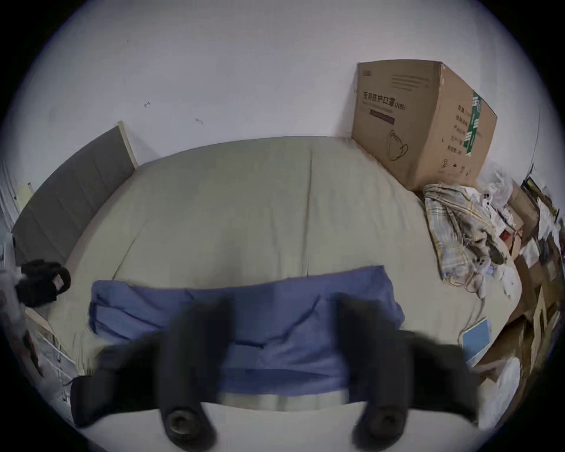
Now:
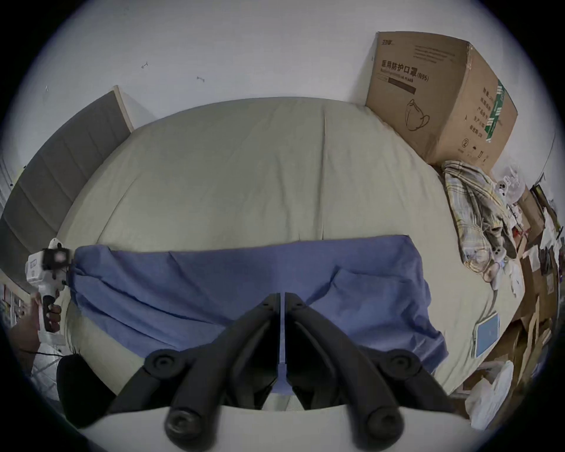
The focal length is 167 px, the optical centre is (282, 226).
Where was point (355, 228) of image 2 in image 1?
[335, 264]
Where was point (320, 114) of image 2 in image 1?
[307, 155]
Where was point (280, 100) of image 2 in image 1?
[272, 141]
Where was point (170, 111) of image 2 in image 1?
[171, 149]
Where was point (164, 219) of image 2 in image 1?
[176, 260]
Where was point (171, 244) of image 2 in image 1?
[184, 282]
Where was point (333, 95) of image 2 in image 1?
[320, 131]
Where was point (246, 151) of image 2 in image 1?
[243, 199]
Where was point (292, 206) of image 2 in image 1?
[281, 249]
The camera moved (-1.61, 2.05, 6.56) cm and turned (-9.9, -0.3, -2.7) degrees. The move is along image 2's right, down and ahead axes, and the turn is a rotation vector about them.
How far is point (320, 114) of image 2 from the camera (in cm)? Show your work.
In image 1: (307, 155)
Lens distortion: too large to triangulate
Depth: about 54.0 cm
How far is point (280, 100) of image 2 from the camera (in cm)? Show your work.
In image 1: (272, 141)
Lens distortion: too large to triangulate
Depth: about 66.4 cm
